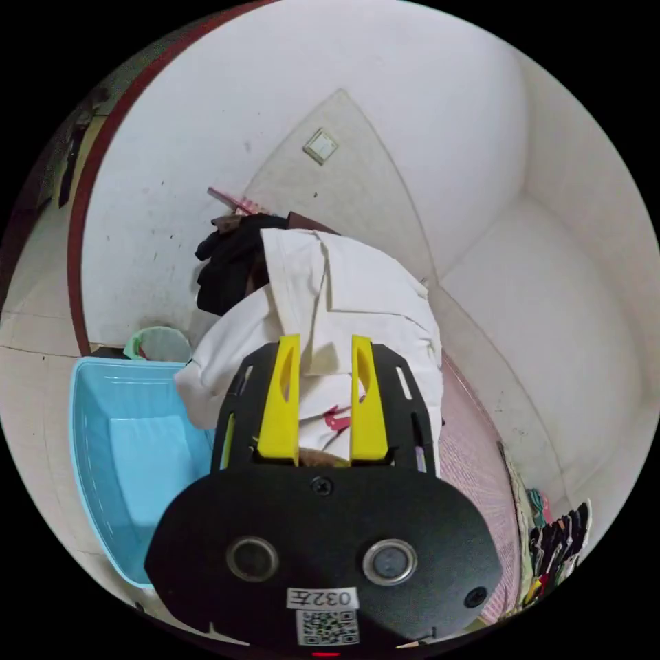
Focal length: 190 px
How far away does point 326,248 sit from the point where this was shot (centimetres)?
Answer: 26.2
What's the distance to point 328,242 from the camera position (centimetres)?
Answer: 27.3
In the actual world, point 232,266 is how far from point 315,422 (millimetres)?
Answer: 269
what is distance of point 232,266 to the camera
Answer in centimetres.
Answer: 28.0
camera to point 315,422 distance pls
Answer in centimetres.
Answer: 22.8
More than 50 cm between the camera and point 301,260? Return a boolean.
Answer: false
